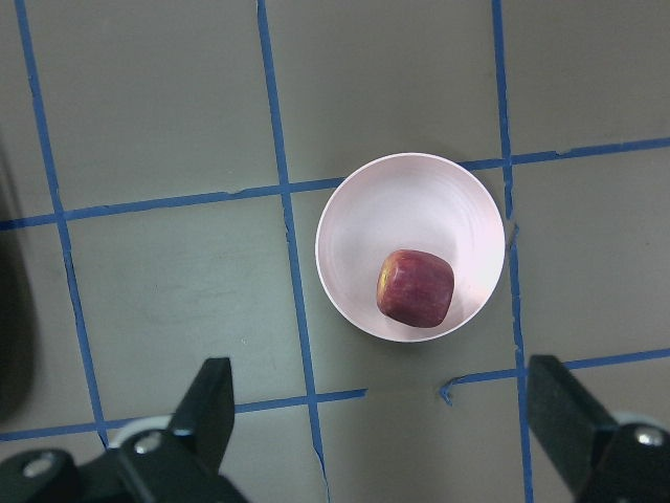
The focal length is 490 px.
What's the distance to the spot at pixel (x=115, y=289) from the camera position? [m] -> 0.524
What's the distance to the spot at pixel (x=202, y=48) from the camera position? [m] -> 0.493
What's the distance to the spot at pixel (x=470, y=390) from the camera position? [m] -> 0.554
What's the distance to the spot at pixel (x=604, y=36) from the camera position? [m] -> 0.506
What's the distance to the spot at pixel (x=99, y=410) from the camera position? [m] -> 0.542
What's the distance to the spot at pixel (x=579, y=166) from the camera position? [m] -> 0.523
